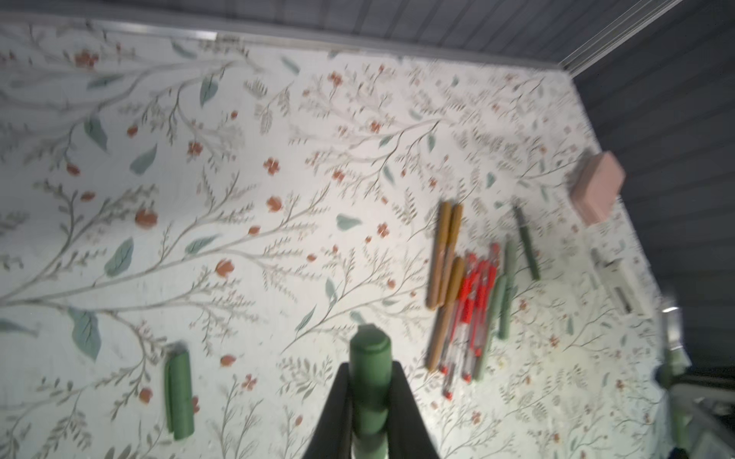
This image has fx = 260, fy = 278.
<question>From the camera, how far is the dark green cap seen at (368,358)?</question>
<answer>I'd say 7.1 cm.</answer>
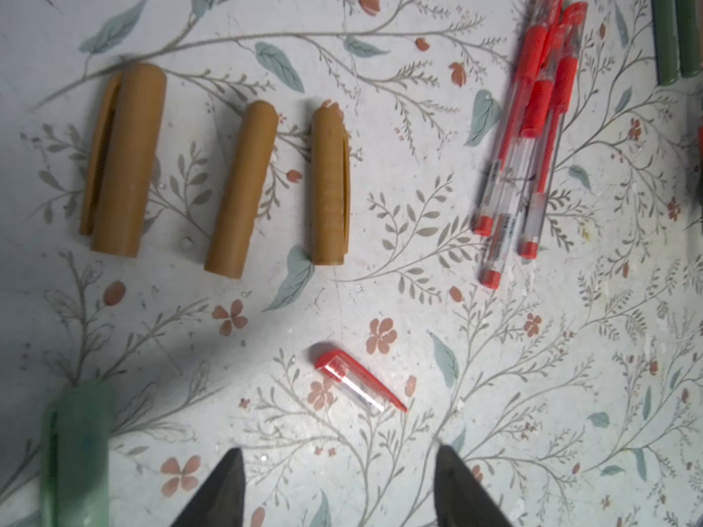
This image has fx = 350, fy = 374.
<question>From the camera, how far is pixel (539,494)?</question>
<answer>I'd say 21.6 cm.</answer>
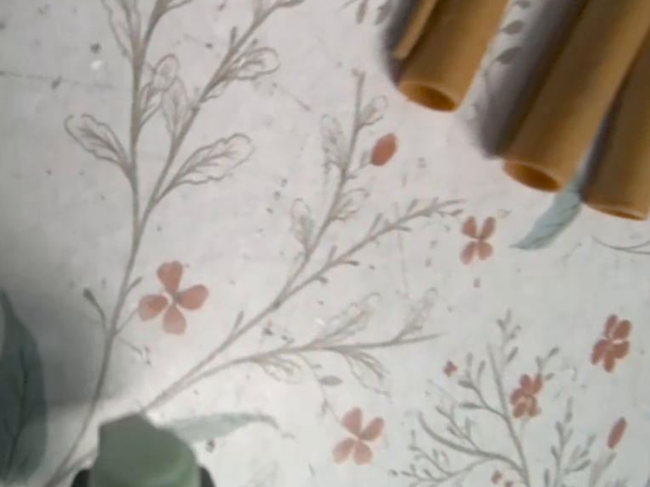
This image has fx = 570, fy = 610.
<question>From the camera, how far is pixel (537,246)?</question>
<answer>I'd say 17.6 cm.</answer>
